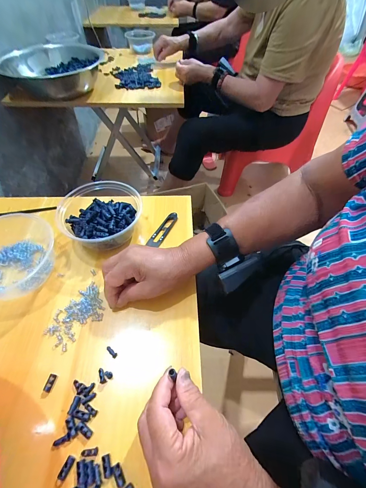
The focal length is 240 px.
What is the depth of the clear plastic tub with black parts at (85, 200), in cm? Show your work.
Edges: (56, 212), (141, 212)
Physical size ≈ 15.0 cm
Apparent size = 141 - 56 = 85 px
Depth = focal length · physical size / apparent size = 240 · 15.0 / 85 = 42.4 cm
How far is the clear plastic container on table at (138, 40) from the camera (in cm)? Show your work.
Edges: (124, 35), (155, 35)
Physical size ≈ 13.5 cm
Apparent size = 155 - 124 = 31 px
Depth = focal length · physical size / apparent size = 240 · 13.5 / 31 = 104.5 cm
